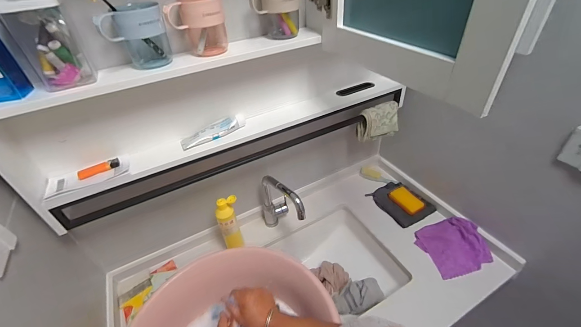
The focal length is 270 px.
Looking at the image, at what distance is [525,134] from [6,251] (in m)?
1.063

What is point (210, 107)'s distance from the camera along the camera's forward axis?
798 mm

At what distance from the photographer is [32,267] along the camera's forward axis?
519 millimetres

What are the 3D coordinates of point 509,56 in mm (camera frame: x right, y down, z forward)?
(259, -126, 324)

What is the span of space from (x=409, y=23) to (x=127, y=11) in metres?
0.483

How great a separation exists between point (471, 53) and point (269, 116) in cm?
48.2

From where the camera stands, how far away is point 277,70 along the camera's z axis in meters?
0.817

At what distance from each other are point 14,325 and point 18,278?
0.077 m

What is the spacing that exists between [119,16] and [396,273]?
3.063 ft

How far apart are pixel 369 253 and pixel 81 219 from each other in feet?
2.742

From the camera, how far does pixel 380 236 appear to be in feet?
2.933

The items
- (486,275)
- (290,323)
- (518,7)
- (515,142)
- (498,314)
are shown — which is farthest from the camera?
(498,314)

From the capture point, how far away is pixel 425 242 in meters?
0.854

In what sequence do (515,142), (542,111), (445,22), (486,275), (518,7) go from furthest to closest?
(486,275)
(515,142)
(542,111)
(445,22)
(518,7)

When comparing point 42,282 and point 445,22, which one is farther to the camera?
point 42,282

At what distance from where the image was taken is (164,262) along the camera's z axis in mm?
864

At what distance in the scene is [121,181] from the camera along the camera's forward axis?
0.585 metres

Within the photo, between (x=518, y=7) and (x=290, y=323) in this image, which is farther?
(x=290, y=323)

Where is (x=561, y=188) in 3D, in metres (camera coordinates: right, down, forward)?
(0.613, 0.055, 0.617)

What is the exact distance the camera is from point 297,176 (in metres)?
0.991

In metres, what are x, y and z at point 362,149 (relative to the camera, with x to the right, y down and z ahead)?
(0.288, -0.057, 1.092)

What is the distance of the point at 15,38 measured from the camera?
1.384ft

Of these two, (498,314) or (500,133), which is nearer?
(500,133)
